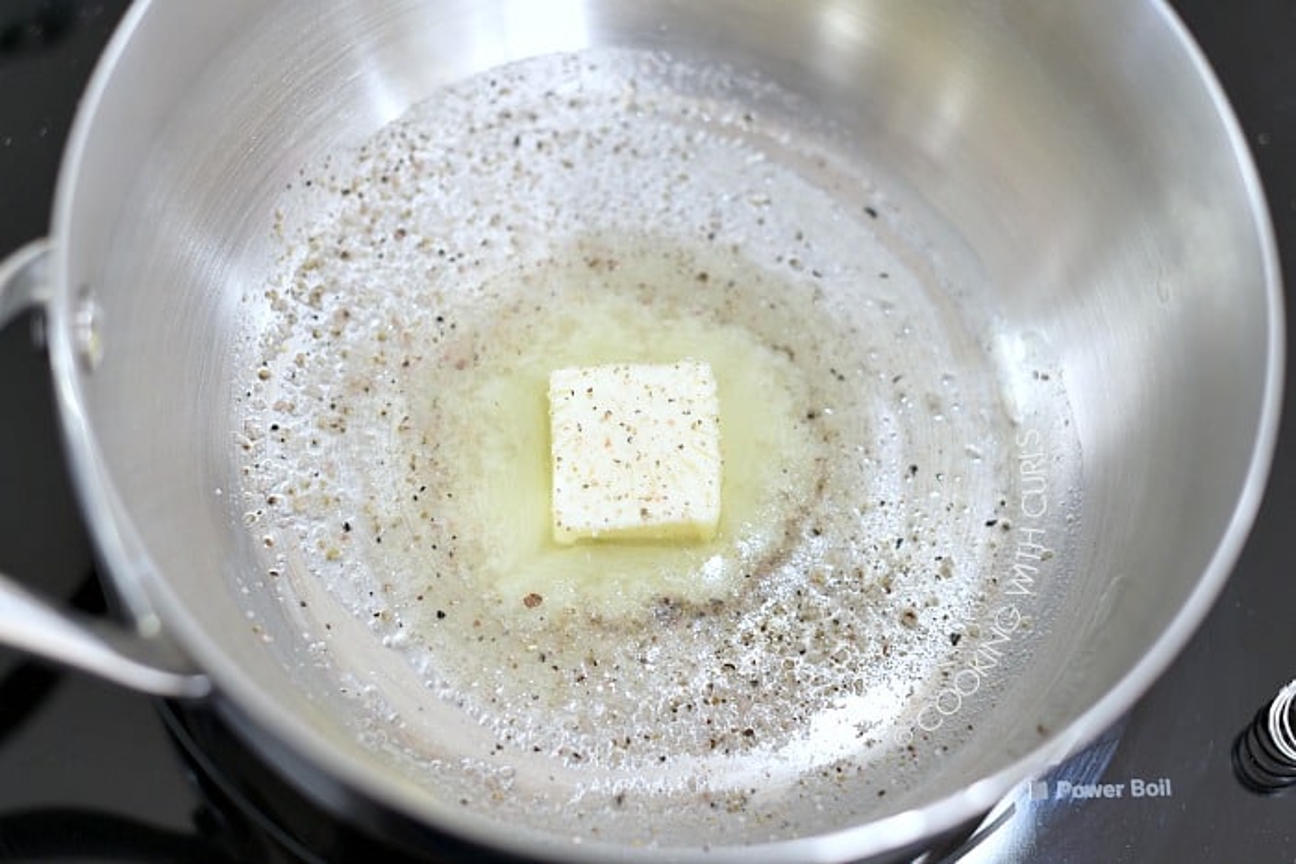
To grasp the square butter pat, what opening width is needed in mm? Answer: 33 mm
